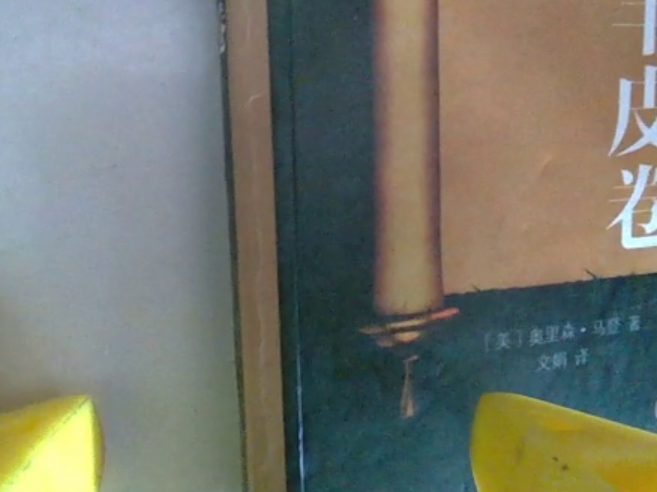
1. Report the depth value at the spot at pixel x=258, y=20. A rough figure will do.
The camera is 8 centimeters from the spot at pixel x=258, y=20.
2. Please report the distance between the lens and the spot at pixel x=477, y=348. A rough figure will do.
Somewhere near 10 centimeters.
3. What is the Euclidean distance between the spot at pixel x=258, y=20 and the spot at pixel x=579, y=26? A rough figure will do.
Estimated: 5 centimeters.
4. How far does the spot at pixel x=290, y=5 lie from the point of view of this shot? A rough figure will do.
It's roughly 8 centimeters from the lens.
